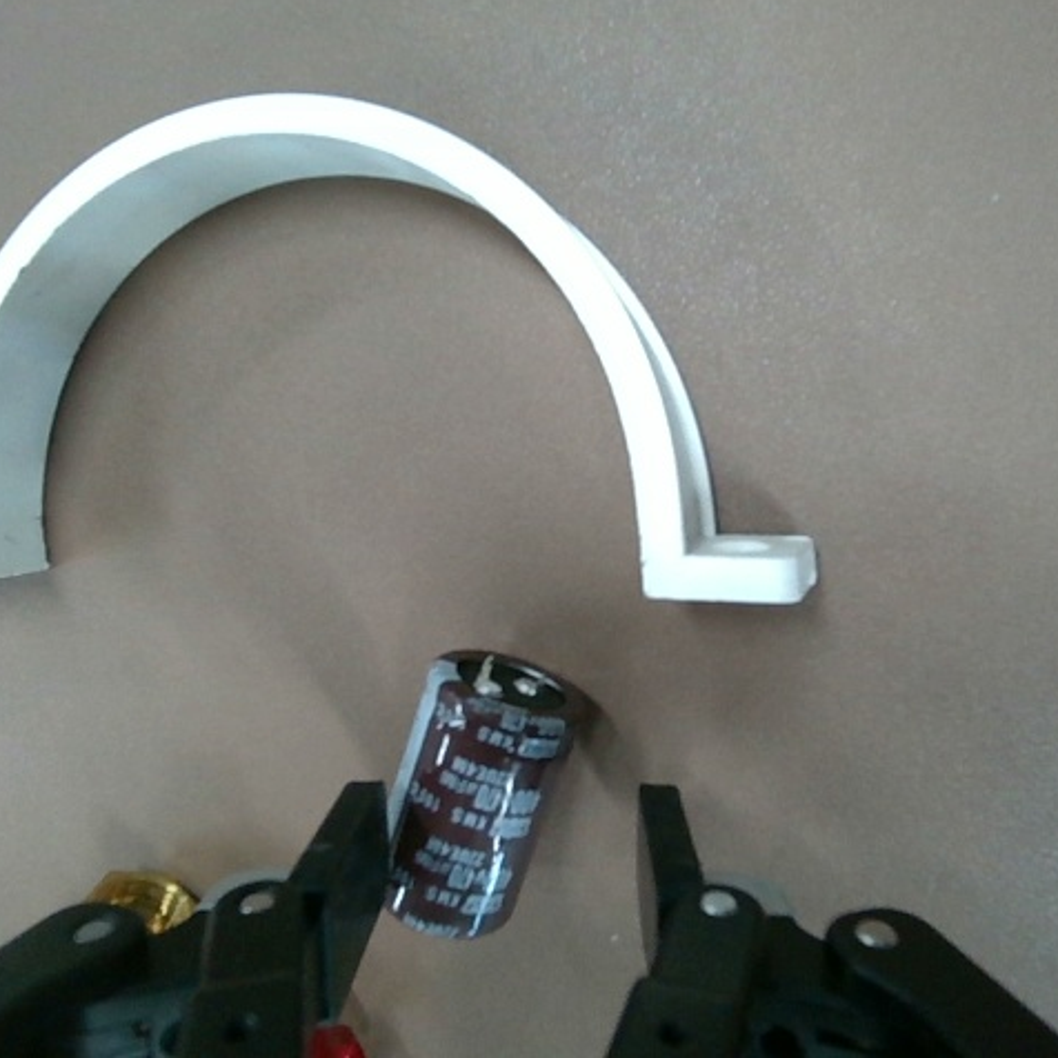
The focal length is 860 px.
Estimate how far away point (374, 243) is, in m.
0.17
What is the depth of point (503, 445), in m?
0.17
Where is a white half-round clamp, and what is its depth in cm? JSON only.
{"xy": [290, 158], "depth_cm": 16.5}
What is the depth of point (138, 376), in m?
0.19
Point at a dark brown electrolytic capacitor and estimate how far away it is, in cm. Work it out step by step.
Position in the image: (485, 792)
Edge pixels: (418, 927), (521, 660)
Apparent size = √((521 - 418)² + (927 - 660)²) = 286 px
Real size ≈ 5.1 cm
Depth = focal length · real size / apparent size = 860 · 5.1 / 286 = 15.3 cm
